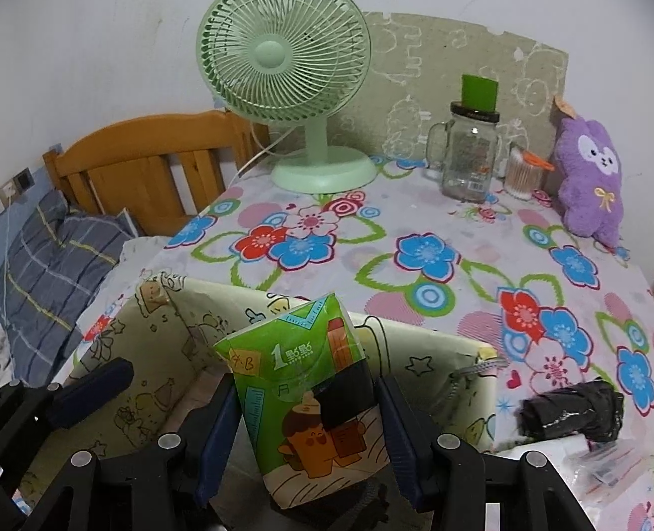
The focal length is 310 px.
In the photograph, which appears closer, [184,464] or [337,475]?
[184,464]

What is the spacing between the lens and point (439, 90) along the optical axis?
1.501ft

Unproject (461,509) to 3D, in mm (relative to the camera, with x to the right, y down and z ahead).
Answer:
(31, 51, 47)

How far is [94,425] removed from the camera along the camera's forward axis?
117 millimetres

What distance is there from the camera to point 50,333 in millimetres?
538

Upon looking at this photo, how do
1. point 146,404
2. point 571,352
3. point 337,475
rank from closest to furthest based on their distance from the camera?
point 337,475
point 146,404
point 571,352

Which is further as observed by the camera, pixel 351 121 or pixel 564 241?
pixel 351 121

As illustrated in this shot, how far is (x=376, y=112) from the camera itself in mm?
522

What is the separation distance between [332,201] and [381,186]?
90mm

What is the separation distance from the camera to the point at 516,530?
0.042 metres

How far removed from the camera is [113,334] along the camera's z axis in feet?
0.459

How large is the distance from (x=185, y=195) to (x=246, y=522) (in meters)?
0.796

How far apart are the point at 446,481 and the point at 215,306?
5.66 inches

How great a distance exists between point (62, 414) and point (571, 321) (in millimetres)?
410

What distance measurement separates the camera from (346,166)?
1.558ft

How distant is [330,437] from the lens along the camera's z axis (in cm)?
9.9

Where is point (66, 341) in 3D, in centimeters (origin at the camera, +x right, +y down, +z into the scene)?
(-65.1, 16.8, 55.4)
